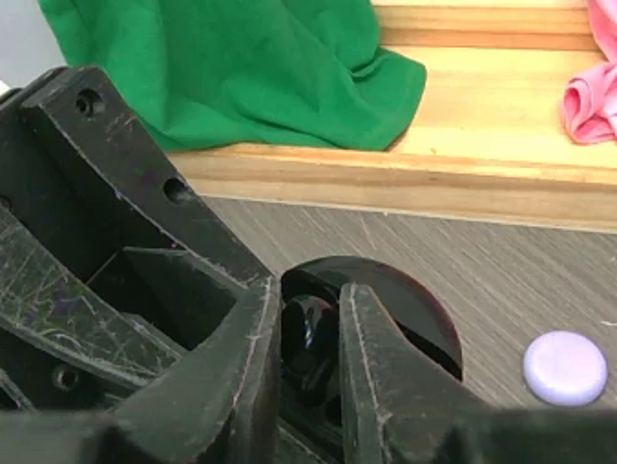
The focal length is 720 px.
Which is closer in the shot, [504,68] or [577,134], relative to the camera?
[577,134]

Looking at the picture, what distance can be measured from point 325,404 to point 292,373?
10 millimetres

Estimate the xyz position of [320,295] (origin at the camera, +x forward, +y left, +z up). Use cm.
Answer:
(16.1, -0.3, -1.4)

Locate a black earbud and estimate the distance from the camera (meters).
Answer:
(313, 346), 0.158 meters

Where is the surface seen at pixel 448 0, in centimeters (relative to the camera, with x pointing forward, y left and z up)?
(65.9, -13.0, 21.5)

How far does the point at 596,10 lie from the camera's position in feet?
1.977

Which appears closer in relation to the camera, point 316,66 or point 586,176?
point 586,176

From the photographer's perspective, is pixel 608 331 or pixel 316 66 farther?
pixel 316 66

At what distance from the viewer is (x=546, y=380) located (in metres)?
0.429

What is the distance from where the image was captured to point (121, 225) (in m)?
0.194

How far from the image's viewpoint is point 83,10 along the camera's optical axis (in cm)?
47.2

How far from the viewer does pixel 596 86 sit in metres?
0.555

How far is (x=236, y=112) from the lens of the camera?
601mm

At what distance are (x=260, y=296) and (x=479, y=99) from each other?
53.8 cm

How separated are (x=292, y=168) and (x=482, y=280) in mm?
166

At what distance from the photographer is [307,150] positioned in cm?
55.2

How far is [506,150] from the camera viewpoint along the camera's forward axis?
580 mm

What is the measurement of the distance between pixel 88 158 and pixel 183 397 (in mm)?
111
